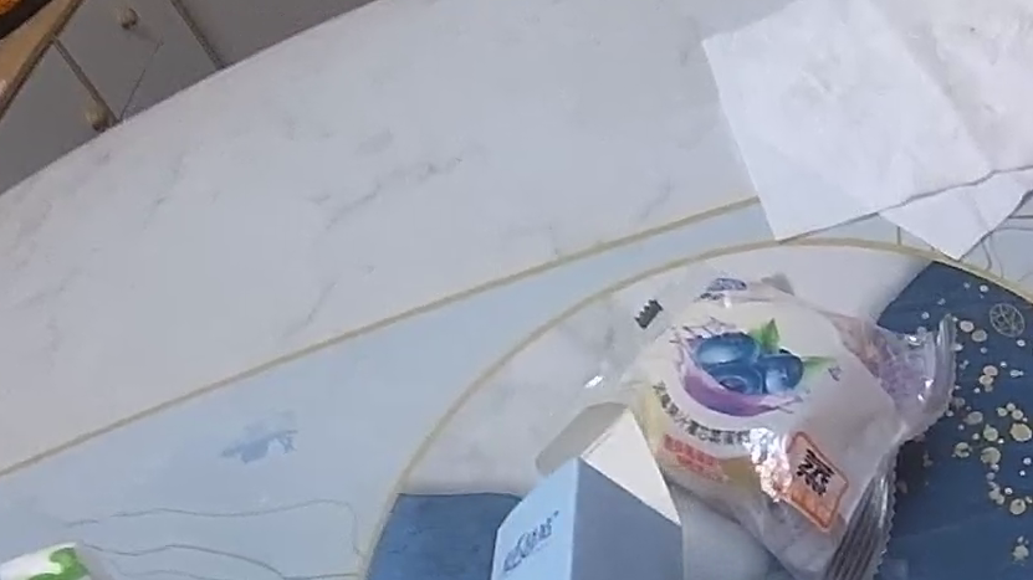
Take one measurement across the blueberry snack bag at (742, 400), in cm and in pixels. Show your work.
True span ≈ 7.2 cm
Opposite edges: (638, 356), (893, 464)
Span in pixels = √((893 − 638)² + (464 − 356)²) = 277 px
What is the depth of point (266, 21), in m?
1.151
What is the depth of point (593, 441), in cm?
18.3
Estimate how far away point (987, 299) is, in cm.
27.1
